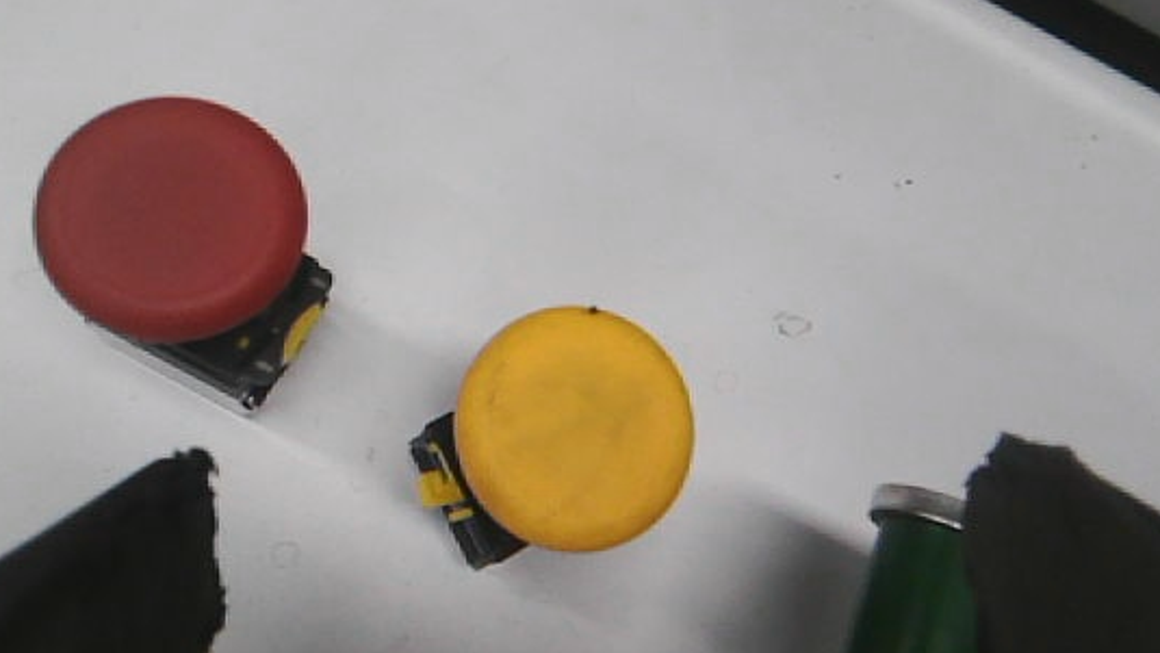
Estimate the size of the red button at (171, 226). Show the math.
True span ≈ 3.8 cm
Edge pixels: (171, 98), (171, 341)
Span in the image = 341 − 98 = 243 px
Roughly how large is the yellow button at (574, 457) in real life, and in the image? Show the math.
True span ≈ 3.7 cm
Edge pixels: (574, 309), (574, 549)
Span in the image = 549 − 309 = 240 px
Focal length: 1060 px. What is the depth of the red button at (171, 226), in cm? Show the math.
Distance from the camera = focal length × true span / span in the image = 1060 × 3.8 / 243 = 16.6 cm
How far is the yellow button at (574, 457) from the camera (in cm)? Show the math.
Distance from the camera = focal length × true span / span in the image = 1060 × 3.7 / 240 = 16.3 cm
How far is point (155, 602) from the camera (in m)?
0.088
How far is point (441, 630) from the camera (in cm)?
22.1
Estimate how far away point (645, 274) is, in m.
0.254
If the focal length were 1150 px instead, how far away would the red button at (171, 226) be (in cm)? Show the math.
Distance from the camera = focal length × true span / span in the image = 1150 × 3.8 / 243 = 18.0 cm
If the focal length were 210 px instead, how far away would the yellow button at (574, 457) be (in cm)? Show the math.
Distance from the camera = focal length × true span / span in the image = 210 × 3.7 / 240 = 3.2 cm
